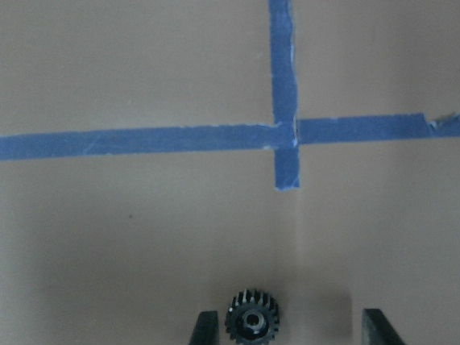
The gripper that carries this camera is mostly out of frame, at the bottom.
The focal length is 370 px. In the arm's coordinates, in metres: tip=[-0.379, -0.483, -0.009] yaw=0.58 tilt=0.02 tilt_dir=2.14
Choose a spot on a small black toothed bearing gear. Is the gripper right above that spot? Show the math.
Small black toothed bearing gear: at (251, 320)
Where the gripper would land: (288, 329)
Offset right in the picture ≈ -0.016 m
Offset up in the picture ≈ 0.007 m
Picture right, in the arm's axes = (cos(yaw), sin(yaw)) = (cos(0.58), sin(0.58)) = (0.836, 0.548)
Picture up, in the arm's axes = (-sin(yaw), cos(yaw)) = (-0.548, 0.836)
Move = offset right * picture right + offset up * picture up = -0.016 * (0.836, 0.548) + 0.007 * (-0.548, 0.836) = (-0.017, -0.003) m
Goal = tip + move = (-0.379, -0.483) + (-0.017, -0.003) = (-0.396, -0.486) m
Length of the move = sqrt((-0.017)^2 + (-0.003)^2) = 0.017 m
Lined up (within 0.02 m)? 0.017 < 0.02, so yes
